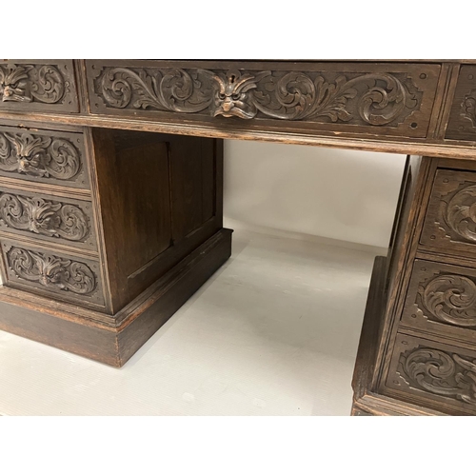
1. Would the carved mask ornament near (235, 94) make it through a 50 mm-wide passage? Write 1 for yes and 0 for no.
0
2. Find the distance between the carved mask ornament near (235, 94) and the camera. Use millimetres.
995 mm.
